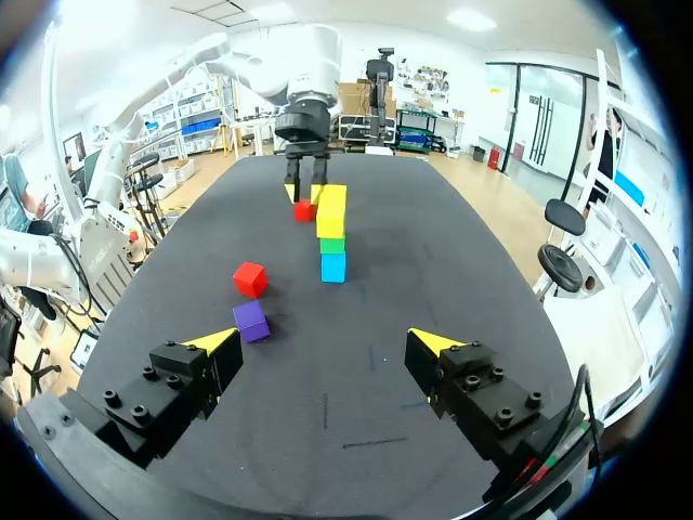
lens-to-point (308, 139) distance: 0.361 m
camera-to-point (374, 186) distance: 0.527 m
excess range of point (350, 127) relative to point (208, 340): 3.232 m
